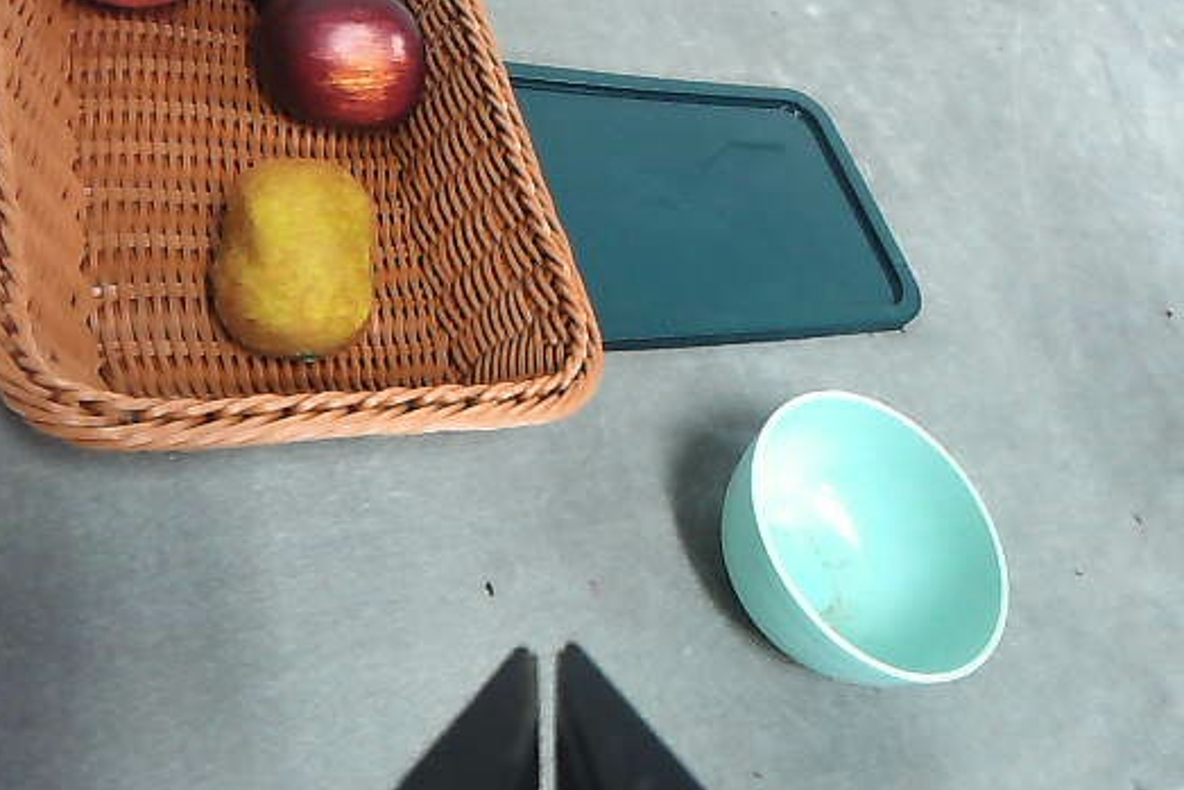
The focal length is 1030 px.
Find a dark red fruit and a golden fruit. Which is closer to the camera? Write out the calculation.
Dark red fruit: at (345, 50), depth ≈ 39.0 cm
Golden fruit: at (295, 259), depth ≈ 33.6 cm
Compare the depths: 33.6 < 39.0
Answer: golden fruit
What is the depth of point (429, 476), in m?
0.387
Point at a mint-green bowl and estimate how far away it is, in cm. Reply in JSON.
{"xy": [865, 537], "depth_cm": 45.8}
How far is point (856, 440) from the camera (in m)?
0.442
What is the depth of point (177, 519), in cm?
33.9
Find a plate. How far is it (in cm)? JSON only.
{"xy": [714, 202], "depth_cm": 53.7}
